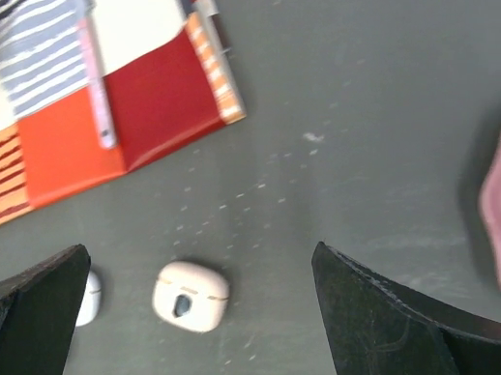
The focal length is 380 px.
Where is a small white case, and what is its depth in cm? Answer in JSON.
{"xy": [191, 293], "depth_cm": 26.5}
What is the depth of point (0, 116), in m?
0.347
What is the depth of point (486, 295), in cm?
23.3
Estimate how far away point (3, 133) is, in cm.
34.6
